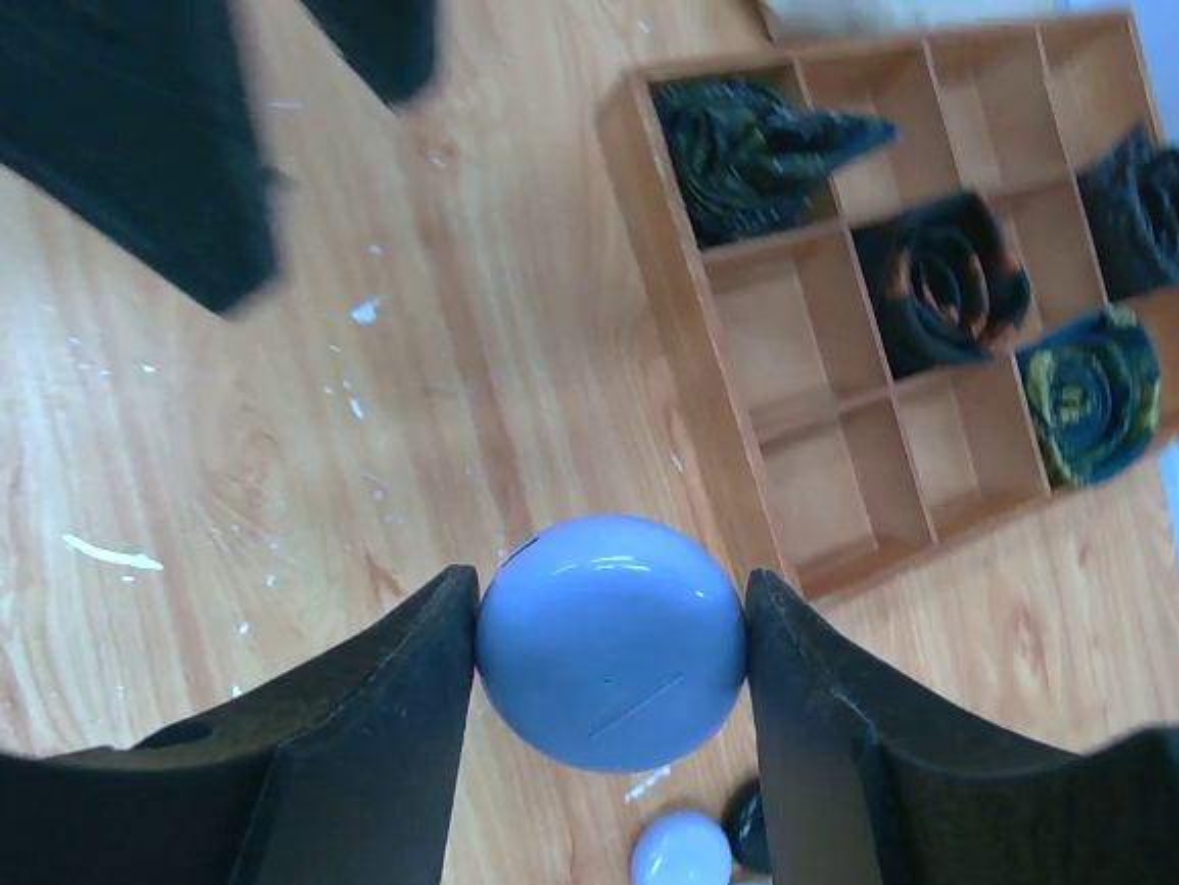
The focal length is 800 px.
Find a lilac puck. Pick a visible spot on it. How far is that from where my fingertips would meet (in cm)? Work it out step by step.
Where the fingertips would meet: pixel (613, 590), depth ≈ 14.9 cm
Lilac puck: pixel (683, 849), depth ≈ 36.5 cm
Ahead = object depth - fingertip depth = 36.5 - 14.9 = 21.6 cm
Right of the fingertips ≈ 2.3 cm
Down from the fingertips ≈ 14.8 cm
Distance = sqrt(ahead^2 + right^2 + down^2) = sqrt(21.6^2 + 2.3^2 + 14.8^2) = 26.3 cm
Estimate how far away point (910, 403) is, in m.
0.450
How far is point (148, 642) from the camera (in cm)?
30.5
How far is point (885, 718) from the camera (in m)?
0.081
